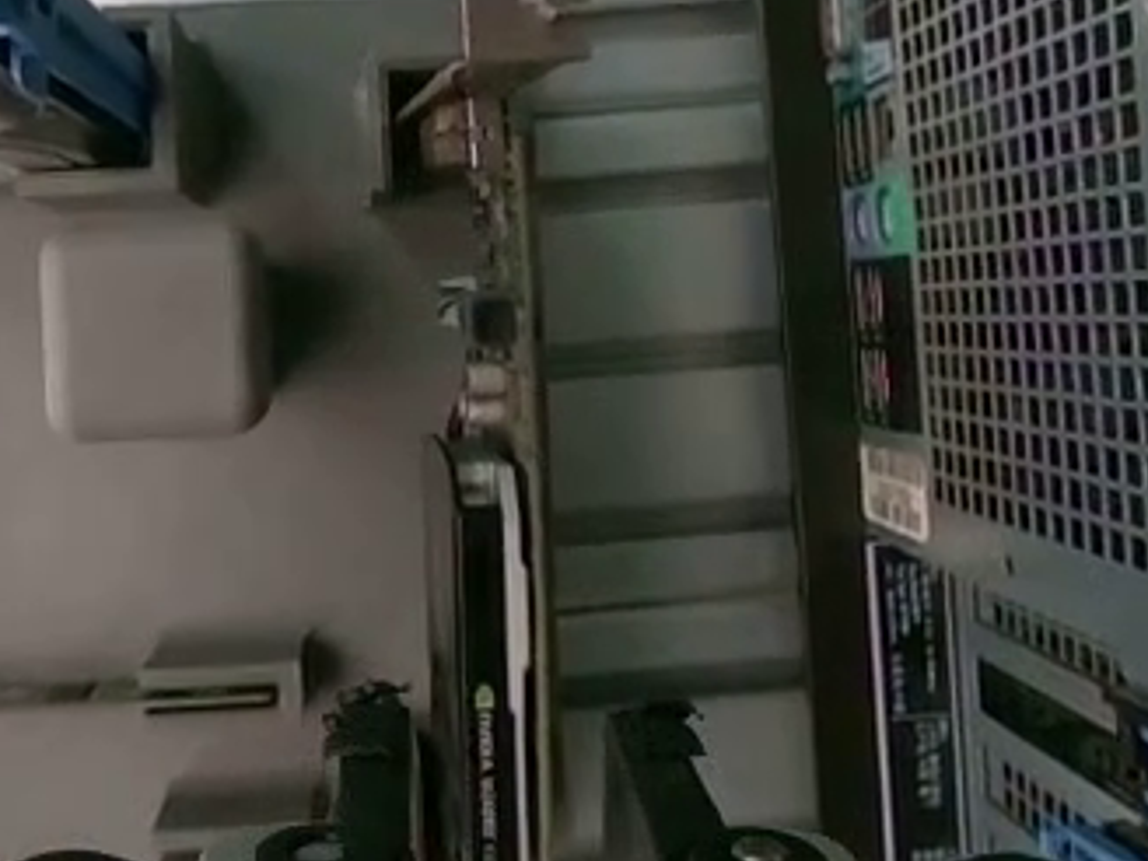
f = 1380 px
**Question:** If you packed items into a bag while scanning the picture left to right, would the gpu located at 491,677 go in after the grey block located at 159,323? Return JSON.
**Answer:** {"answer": "yes"}

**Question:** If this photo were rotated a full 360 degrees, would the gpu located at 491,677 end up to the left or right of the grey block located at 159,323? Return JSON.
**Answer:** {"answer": "right"}

